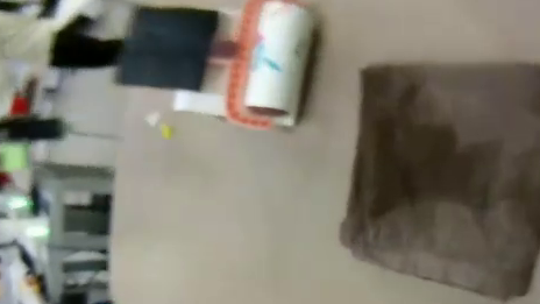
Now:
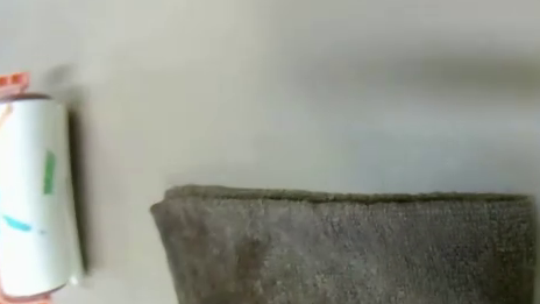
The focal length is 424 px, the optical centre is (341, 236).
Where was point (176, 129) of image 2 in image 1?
[385, 33]
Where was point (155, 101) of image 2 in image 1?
[375, 20]
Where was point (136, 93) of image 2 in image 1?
[364, 15]
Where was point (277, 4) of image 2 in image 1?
out of view
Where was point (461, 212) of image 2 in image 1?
[522, 67]
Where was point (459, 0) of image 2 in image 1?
out of view
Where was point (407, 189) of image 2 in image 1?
[499, 60]
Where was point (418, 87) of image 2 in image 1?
[508, 14]
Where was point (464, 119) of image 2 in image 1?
[528, 28]
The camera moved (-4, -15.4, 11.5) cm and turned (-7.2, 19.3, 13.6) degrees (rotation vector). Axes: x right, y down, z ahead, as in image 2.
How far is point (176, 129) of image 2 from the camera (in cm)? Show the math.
In image 1: (385, 33)
Lens distortion: too large to triangulate
Depth by eye: about 18.0 cm
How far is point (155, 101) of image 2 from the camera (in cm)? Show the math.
In image 1: (375, 20)
Lens distortion: too large to triangulate
Depth by eye: about 18.0 cm
